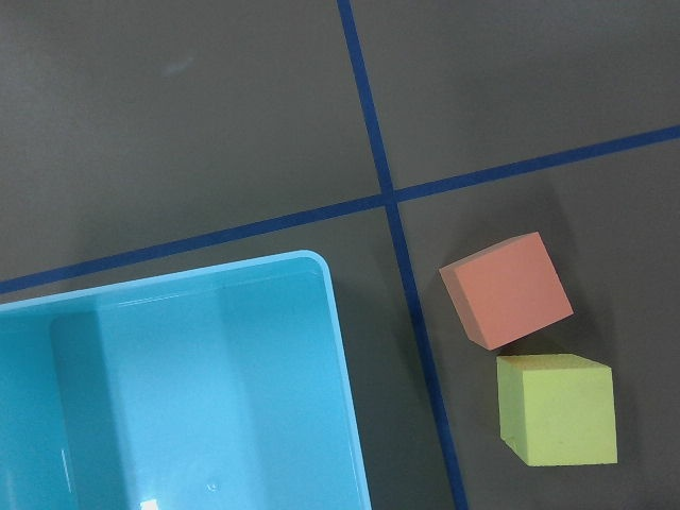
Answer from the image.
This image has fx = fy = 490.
depth reading for the surface at <54, 309> (millimeters):
341
spatial distance the surface at <392, 325> to the surface at <405, 186> (millimeters):
112
the surface at <405, 186> depth (millimeters):
395
